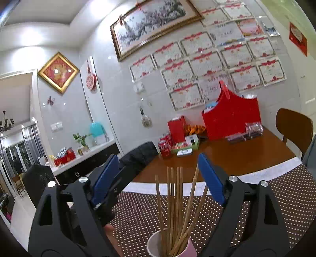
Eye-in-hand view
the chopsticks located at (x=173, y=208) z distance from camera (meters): 0.184
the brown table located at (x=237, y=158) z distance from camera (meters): 0.469
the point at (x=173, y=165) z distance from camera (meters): 0.673
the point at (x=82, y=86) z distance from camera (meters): 1.521
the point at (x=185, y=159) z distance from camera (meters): 0.680
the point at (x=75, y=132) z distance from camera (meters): 1.294
